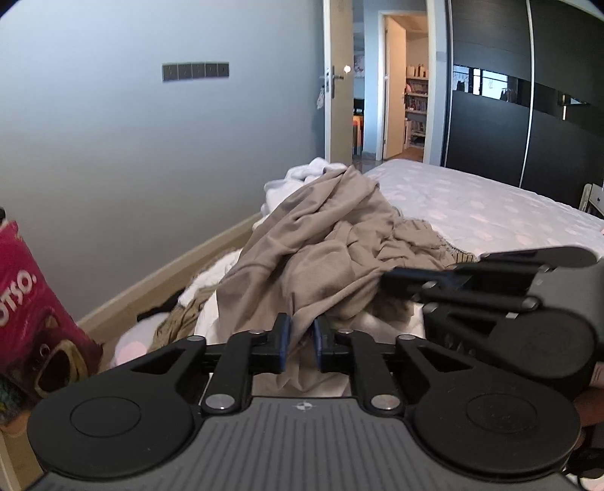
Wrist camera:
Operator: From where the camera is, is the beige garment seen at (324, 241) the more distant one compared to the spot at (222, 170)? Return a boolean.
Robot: false
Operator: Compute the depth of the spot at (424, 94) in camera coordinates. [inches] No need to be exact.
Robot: 132 in
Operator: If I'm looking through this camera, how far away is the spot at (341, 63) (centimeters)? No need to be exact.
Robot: 179 cm
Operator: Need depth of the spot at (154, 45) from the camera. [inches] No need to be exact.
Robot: 34 in
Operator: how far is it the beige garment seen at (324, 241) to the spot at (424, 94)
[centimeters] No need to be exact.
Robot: 421 cm
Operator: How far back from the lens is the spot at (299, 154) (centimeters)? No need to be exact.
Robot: 188 cm
